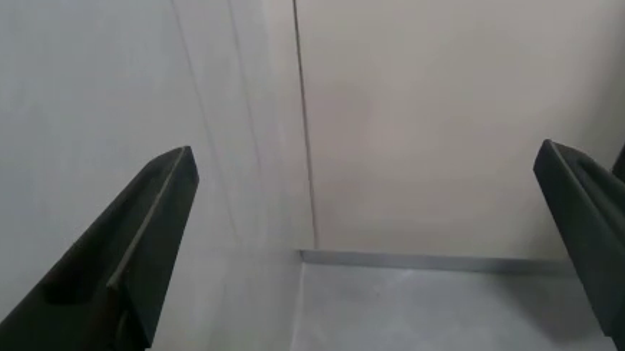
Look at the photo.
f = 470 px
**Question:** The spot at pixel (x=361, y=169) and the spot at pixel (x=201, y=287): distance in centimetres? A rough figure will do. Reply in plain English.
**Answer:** Estimated: 33 cm.

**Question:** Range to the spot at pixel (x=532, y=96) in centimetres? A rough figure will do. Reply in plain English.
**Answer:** Maybe 51 cm.

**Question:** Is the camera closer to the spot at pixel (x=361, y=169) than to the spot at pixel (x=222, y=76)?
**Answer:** no

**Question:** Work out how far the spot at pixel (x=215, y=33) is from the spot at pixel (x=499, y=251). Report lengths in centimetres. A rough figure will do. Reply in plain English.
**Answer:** Around 56 cm.

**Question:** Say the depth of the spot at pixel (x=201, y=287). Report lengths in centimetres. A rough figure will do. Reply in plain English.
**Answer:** Around 34 cm.

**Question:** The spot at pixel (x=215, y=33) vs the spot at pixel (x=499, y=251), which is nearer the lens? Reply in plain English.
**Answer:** Looks like the spot at pixel (x=215, y=33).

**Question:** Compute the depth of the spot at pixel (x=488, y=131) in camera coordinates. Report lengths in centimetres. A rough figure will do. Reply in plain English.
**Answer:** It's about 55 cm away.

